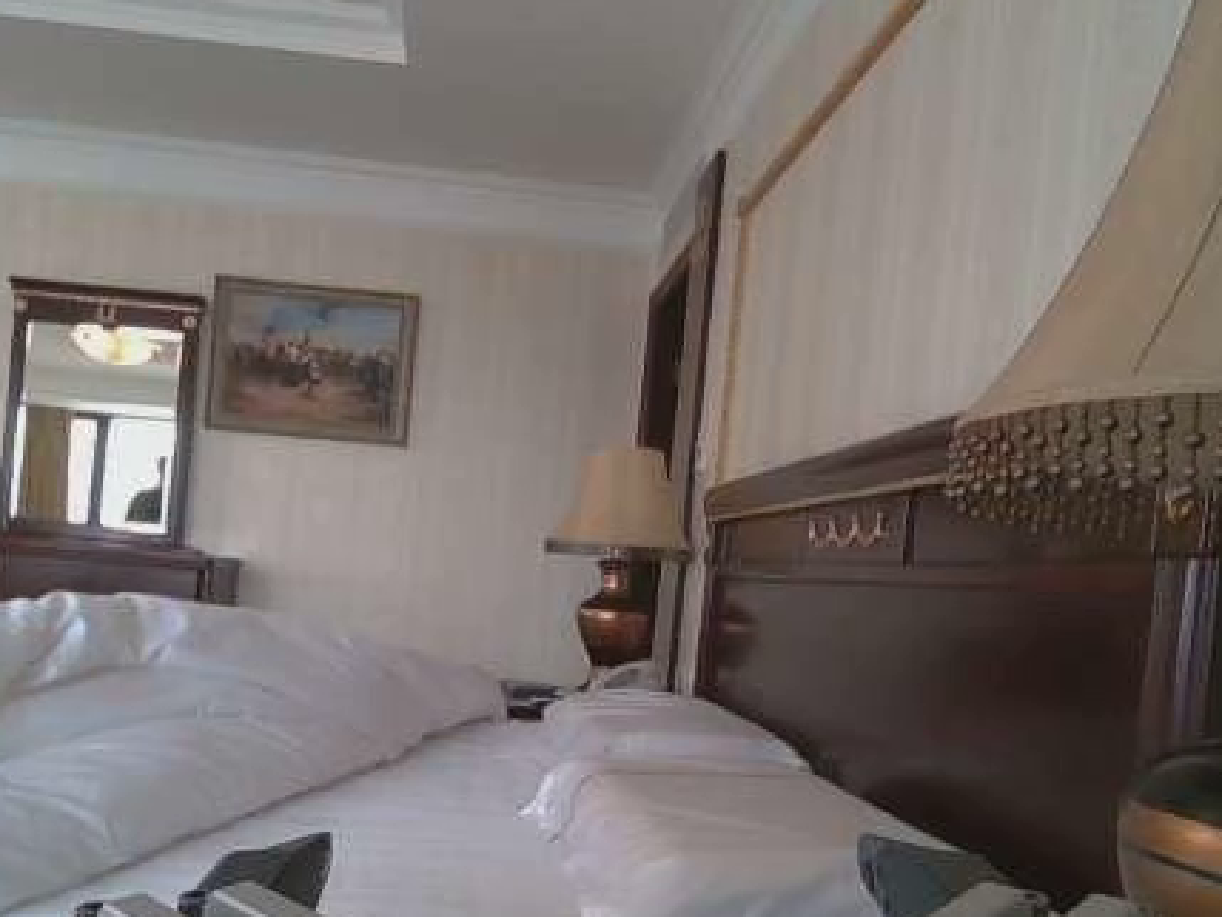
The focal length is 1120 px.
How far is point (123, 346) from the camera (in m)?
4.275
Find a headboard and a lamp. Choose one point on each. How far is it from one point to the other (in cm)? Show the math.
Headboard: at (972, 676), depth ~ 135.6 cm
Lamp: at (625, 514), depth ~ 309.3 cm
Gap across the image ~ 44.5 cm
Depth gap = 309.3 - 135.6 = 173.7 cm
Distance = sqrt(gap across the image**2 + depth gap**2) = sqrt(44.5**2 + 173.7**2) = 179.3 cm
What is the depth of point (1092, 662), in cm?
110.6
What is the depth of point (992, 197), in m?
1.503
